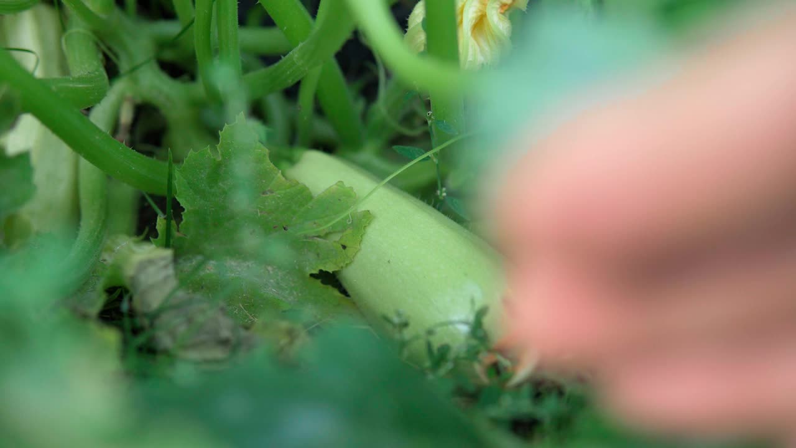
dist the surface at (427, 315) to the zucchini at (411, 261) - 5 centimeters
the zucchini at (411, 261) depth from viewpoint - 69 centimeters
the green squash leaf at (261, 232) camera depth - 69 centimeters
